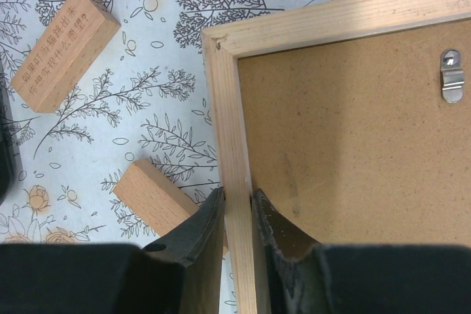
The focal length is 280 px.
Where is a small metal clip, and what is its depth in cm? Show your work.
Location: (451, 71)
Edges: (451, 49), (454, 102)
Size in the image = √((454 − 451)² + (102 − 49)²) = 53 px
True size ≈ 2.4 cm
Depth = focal length × true size / size in the image = 280 × 2.4 / 53 = 12.7 cm
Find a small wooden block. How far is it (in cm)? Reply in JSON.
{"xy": [80, 32], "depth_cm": 15.6}
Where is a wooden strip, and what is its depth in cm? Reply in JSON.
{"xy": [339, 19], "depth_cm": 12.3}
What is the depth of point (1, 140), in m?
0.183
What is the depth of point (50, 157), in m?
0.191
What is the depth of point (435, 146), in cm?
13.4
